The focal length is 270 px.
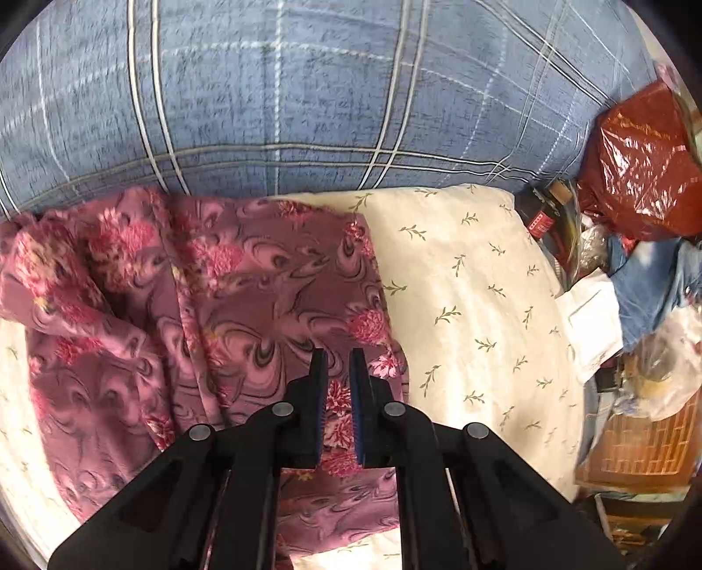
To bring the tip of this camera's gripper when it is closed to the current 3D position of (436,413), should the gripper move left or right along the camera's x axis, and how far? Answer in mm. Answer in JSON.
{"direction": "right", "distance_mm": 79}

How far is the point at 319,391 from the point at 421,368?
0.141 meters

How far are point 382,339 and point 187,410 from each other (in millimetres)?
136

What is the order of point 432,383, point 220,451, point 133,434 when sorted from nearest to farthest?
1. point 220,451
2. point 133,434
3. point 432,383

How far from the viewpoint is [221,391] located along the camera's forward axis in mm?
141

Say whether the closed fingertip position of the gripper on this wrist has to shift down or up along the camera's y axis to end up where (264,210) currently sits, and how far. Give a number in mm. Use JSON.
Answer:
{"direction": "up", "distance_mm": 93}

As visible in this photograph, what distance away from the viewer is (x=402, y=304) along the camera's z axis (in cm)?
21.1

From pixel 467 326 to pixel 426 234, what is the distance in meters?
0.091

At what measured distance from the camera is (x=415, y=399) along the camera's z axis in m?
0.198

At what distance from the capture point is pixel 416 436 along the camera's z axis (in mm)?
64

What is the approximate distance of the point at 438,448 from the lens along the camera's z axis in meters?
0.058

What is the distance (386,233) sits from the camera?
0.724 ft

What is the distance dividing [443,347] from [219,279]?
181 millimetres

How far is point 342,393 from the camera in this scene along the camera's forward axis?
15.7cm

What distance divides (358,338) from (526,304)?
205mm

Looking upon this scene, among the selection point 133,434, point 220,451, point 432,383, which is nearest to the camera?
point 220,451

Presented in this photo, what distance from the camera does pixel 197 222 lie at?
168 millimetres

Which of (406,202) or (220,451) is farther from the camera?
(406,202)

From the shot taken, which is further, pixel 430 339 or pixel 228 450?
pixel 430 339

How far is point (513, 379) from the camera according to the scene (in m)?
0.226

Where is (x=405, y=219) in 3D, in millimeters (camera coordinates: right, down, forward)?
(55, -60, 227)

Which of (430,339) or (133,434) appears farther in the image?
(430,339)

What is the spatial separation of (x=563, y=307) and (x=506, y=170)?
7.33 inches

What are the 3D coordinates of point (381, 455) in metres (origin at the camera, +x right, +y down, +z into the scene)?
(0.011, 0.047, 0.065)

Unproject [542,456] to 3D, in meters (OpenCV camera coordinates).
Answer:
(0.245, 0.206, 0.212)

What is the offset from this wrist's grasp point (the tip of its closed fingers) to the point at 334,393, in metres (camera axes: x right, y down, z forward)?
(-0.005, 0.029, 0.025)

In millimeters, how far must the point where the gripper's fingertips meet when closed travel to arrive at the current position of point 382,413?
55
